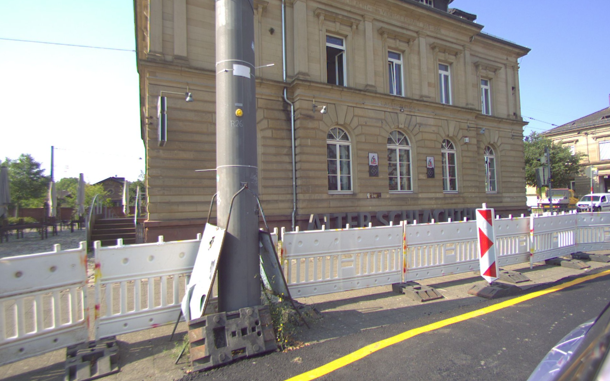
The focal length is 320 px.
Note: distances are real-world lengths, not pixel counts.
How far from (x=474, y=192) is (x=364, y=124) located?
744cm

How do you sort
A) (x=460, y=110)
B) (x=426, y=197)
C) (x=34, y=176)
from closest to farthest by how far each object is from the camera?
(x=426, y=197) < (x=460, y=110) < (x=34, y=176)

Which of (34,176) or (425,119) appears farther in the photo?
(34,176)

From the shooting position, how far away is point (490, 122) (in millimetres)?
18356

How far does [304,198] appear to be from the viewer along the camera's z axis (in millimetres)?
12374

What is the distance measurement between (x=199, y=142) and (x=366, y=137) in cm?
682

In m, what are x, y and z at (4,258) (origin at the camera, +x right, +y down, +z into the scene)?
(-8.52, 1.85, 9.14)

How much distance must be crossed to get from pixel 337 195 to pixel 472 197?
8.12 metres

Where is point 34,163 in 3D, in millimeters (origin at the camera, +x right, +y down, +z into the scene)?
(-31260, -3002, 37185)

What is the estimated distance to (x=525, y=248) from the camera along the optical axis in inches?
266

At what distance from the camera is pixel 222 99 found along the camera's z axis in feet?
11.4

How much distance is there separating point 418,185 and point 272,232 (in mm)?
7394

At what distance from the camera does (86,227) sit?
31.1 ft

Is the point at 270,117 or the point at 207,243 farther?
the point at 270,117

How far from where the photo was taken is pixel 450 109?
16.3 m

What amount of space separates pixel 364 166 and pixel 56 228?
915 inches

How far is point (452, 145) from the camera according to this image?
16.9m

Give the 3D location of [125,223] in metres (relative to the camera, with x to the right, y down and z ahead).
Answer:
(-6.23, 1.10, 11.22)

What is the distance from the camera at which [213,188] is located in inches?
445

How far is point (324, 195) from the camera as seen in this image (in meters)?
12.8

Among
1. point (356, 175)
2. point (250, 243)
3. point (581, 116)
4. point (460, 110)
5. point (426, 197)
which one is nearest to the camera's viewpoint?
point (250, 243)

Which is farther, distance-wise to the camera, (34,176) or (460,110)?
(34,176)

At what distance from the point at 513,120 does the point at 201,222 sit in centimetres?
1861
